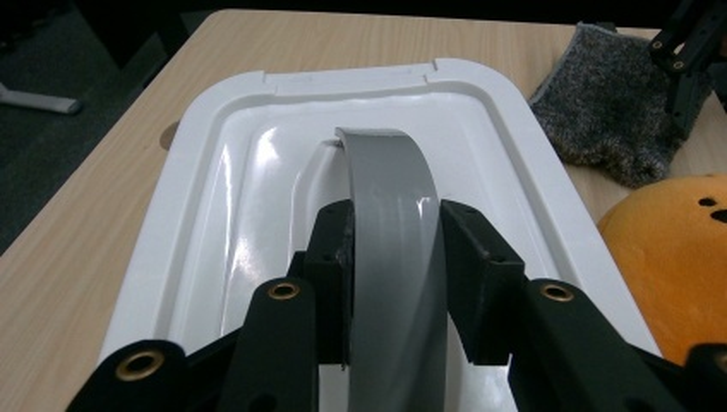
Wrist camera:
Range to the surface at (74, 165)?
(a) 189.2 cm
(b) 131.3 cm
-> (b) 131.3 cm
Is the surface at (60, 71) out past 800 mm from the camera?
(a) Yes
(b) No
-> (a) Yes
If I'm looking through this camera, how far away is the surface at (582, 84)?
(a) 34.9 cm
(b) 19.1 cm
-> (a) 34.9 cm
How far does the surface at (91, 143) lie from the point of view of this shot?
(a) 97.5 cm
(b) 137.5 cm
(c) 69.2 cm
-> (b) 137.5 cm
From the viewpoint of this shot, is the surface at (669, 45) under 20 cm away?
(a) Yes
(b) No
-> (b) No
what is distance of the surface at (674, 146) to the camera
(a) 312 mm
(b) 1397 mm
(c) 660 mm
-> (a) 312 mm
